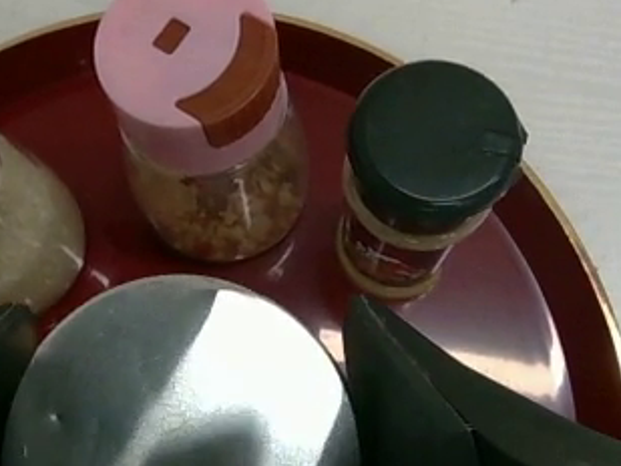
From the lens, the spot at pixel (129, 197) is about 29.5 cm away.
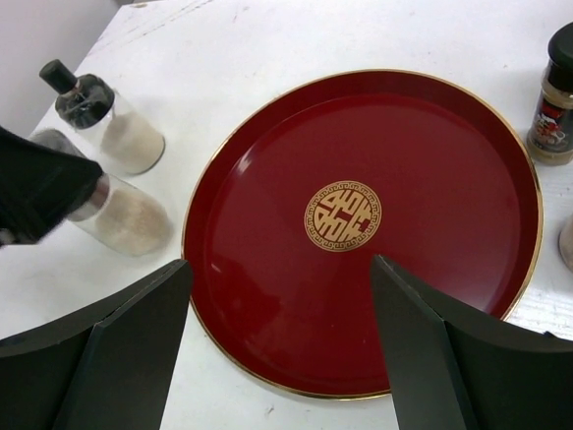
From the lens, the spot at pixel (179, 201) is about 43.1 cm away.
